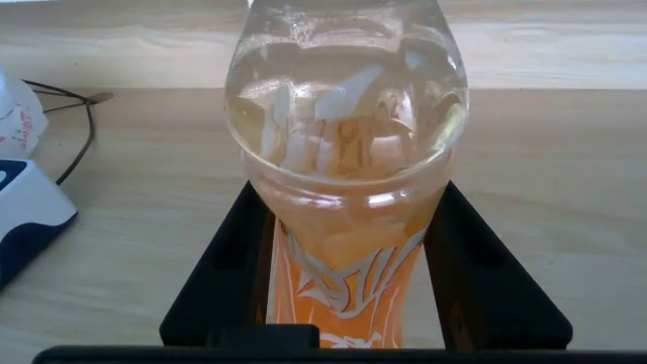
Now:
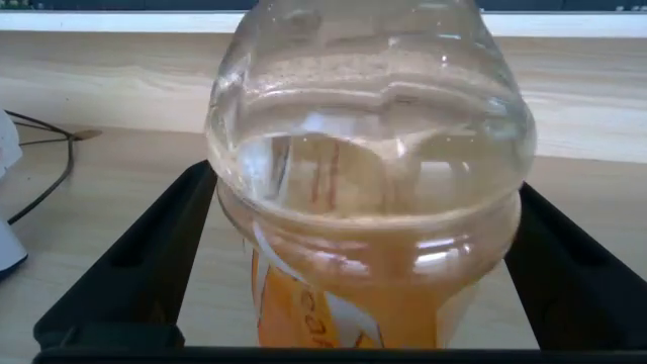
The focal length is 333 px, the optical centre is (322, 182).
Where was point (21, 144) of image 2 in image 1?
[45, 111]
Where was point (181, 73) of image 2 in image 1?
[180, 29]
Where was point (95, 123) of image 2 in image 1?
[105, 86]
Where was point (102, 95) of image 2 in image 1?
[108, 57]
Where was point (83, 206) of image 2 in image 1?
[113, 167]
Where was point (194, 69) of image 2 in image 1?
[192, 24]
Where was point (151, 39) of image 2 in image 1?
out of view
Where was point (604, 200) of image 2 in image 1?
[588, 131]
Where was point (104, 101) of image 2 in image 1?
[110, 63]
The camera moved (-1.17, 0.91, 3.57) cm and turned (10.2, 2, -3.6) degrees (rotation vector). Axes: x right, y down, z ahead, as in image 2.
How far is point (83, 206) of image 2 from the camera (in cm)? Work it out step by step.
Match in image 1: (113, 167)
Lens distortion: small
Without the rotation = (113, 167) rotated by (-10.2, -2, 3.6) degrees = (95, 213)
Parallax in x = 95 − 83 = 12 px
Pixels from centre = 95 − 322 = -227 px
Depth = (focal length × move right − pixels from centre × move ahead) / parallax = (333 × (-1.17) − (-227) × 3.57) / 12 = (-389.61 − (-810.39)) / 12 = 420.78 / 12 = 35.1 cm
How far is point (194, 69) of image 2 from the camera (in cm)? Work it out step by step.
Match in image 1: (192, 24)
Lens distortion: small
Without the rotation = (192, 24) rotated by (-10.2, -2, 3.6) degrees = (195, 82)
Parallax in y = 82 − 69 = 13 px
Pixels from centre = 82 − 182 = -100 px
Depth = (focal length × move down − pixels from centre × move ahead) / parallax = (333 × 0.91 − (-100) × 3.57) / 13 = (303.03 − (-357)) / 13 = 660.03 / 13 = 50.8 cm
